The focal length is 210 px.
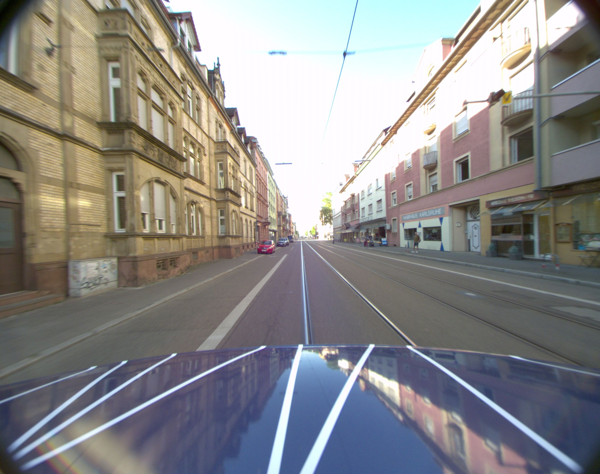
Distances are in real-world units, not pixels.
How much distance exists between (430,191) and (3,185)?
912 inches

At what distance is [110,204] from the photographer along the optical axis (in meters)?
7.17

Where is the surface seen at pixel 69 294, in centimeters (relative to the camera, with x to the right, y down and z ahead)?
(-638, 153, 579)

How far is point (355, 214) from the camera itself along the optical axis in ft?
143

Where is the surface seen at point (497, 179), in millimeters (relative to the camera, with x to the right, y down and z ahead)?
(11107, -3349, 11900)

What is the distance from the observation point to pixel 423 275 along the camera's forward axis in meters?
8.43

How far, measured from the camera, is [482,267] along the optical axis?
32.3ft

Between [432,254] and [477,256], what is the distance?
2.77 m

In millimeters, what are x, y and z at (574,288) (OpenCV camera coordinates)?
(8294, 1488, 6390)

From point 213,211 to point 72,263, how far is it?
10213mm

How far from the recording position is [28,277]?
5.20m

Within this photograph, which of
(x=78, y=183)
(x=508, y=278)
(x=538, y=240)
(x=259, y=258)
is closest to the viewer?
(x=78, y=183)

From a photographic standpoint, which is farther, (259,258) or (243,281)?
(259,258)

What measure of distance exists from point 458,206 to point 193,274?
17841 mm

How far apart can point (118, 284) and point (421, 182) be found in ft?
72.7

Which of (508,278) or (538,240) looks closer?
(508,278)

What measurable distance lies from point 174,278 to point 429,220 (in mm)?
19417

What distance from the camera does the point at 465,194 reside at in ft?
46.9

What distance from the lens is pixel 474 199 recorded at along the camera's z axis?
44.5 feet

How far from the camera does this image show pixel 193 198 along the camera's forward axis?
43.3 feet

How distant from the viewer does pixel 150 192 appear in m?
8.02

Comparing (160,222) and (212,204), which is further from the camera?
(212,204)

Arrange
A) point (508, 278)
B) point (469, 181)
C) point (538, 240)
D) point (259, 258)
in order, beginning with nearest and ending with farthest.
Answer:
point (508, 278), point (538, 240), point (469, 181), point (259, 258)
